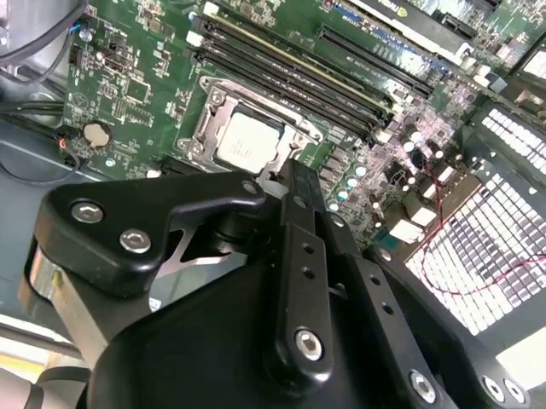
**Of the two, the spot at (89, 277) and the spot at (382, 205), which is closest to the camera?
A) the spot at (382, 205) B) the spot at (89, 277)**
B

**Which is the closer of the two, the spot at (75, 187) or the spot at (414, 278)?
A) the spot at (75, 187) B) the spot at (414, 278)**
A

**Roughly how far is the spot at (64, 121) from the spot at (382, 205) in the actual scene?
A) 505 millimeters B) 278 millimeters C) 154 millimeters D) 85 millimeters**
B

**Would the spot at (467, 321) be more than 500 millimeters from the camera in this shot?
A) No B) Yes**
A

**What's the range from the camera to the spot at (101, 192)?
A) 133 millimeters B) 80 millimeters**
B

